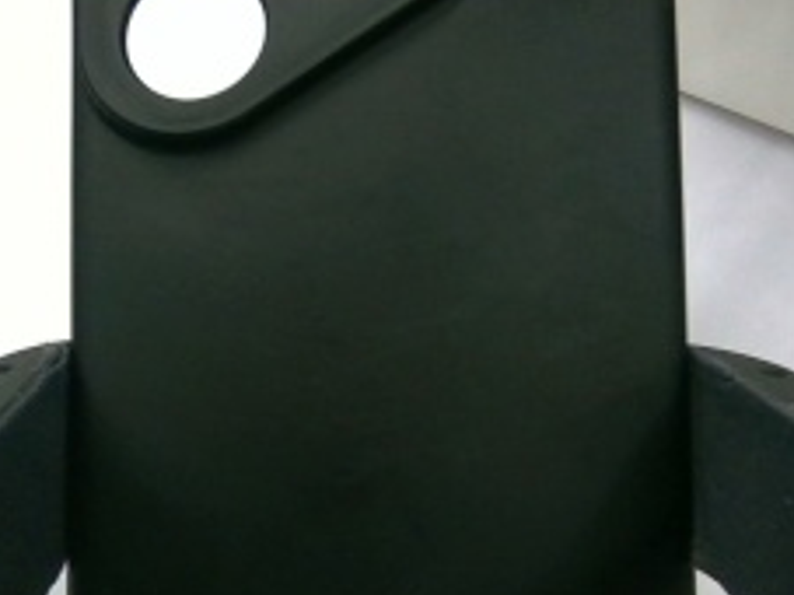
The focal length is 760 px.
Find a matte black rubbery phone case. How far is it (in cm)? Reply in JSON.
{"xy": [379, 491], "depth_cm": 8.6}
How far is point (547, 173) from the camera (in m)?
0.09
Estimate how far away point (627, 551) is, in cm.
8.4
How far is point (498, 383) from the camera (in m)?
0.09
